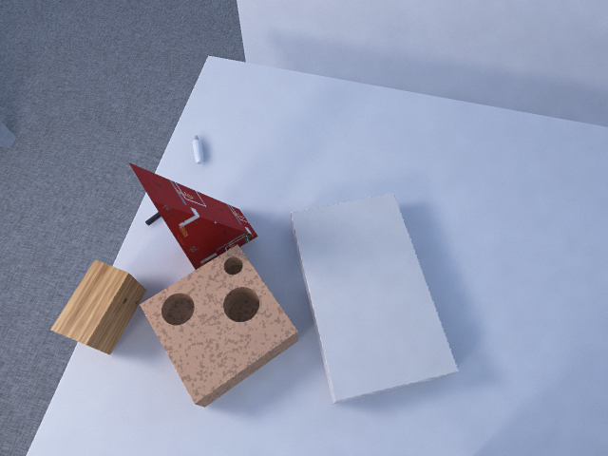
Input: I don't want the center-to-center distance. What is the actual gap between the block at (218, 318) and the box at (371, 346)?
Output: 2.2 cm.
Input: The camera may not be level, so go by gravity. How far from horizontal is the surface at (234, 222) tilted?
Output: 64 deg.
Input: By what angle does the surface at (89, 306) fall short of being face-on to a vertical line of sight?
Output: 0 deg.
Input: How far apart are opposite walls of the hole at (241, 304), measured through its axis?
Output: 3.9 cm.
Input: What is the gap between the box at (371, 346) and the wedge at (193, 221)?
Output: 4.4 cm.
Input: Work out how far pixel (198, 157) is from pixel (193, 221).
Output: 18.5 cm.
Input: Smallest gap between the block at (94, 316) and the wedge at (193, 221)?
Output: 6.1 cm.
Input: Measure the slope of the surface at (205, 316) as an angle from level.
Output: 0 deg.
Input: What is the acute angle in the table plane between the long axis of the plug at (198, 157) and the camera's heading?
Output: 14 deg.
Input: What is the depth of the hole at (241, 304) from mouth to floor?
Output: 4.2 cm.
